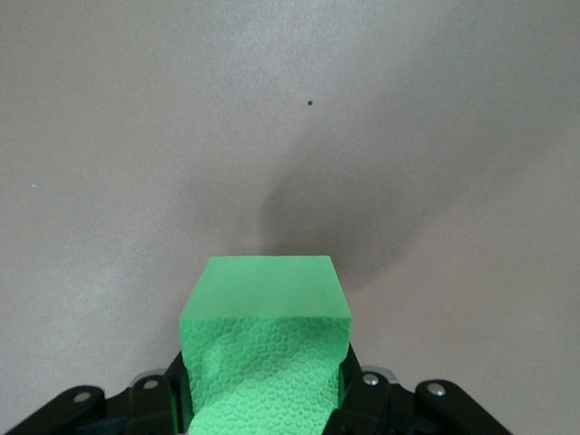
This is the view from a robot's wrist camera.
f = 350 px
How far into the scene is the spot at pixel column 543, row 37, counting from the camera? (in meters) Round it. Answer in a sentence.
Relative to the camera, the spot at pixel column 543, row 37 sits at a depth of 0.20 meters.
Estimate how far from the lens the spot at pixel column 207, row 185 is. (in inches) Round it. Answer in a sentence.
The z-distance from the camera to the spot at pixel column 207, row 185 is 8 inches.
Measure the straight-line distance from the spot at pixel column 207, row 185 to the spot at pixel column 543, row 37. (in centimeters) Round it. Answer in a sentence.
The segment joining the spot at pixel column 207, row 185 and the spot at pixel column 543, row 37 has a length of 21 centimeters.
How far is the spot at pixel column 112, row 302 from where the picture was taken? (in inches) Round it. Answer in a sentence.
From the viewpoint of this photo, the spot at pixel column 112, row 302 is 9 inches away.
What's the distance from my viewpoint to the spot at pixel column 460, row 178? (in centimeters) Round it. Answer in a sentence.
From the lens, the spot at pixel column 460, row 178 is about 21 centimeters away.
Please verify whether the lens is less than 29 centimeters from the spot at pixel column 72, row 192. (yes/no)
Yes.
